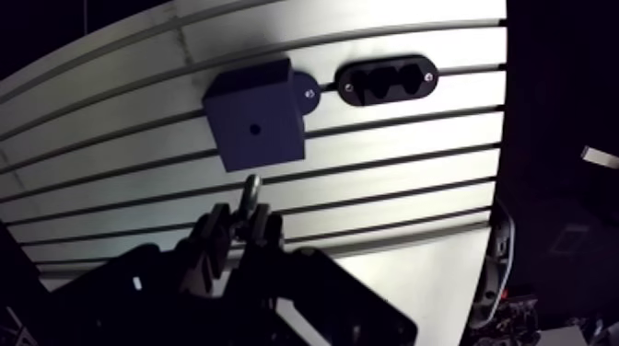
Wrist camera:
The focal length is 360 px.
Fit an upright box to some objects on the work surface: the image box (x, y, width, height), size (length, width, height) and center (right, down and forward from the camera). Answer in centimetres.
- dark blue box: [203, 59, 102, 112]; [7.7, 7.6, 7.1]; [-4.5, -5.9, 32.2] cm
- black oval plate: [335, 55, 103, 51]; [10.1, 4.2, 3.9]; [7.7, -8.7, 32.4] cm

